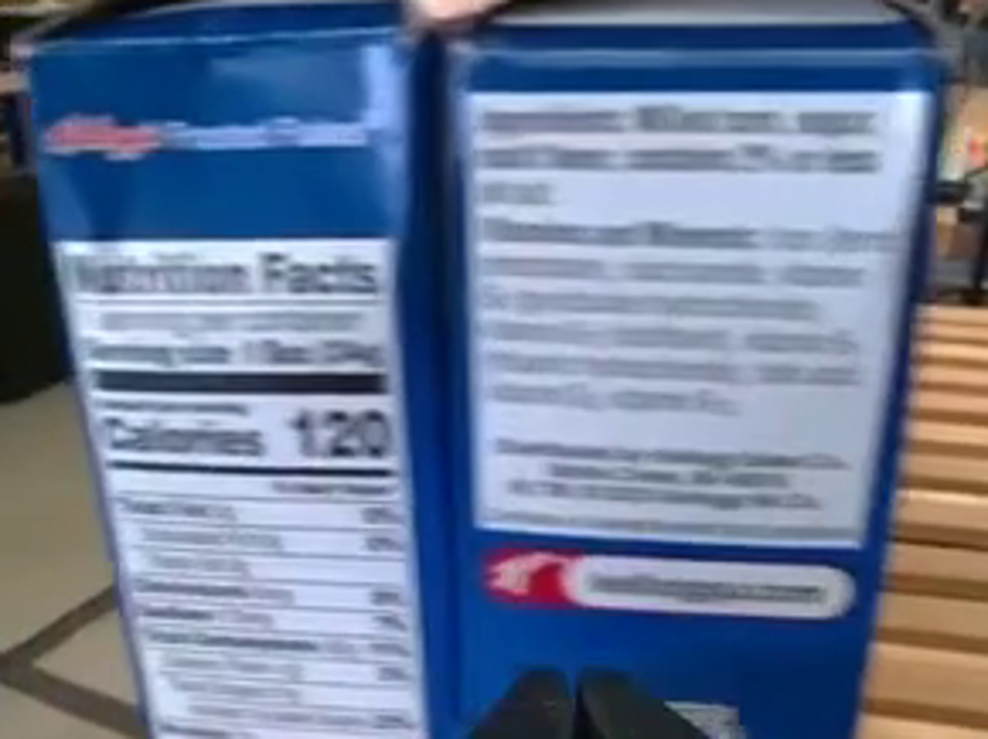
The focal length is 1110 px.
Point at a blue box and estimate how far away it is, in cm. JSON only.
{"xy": [509, 420], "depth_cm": 10.1}
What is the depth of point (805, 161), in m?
0.086
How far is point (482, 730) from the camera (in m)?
0.089
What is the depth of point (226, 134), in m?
0.094
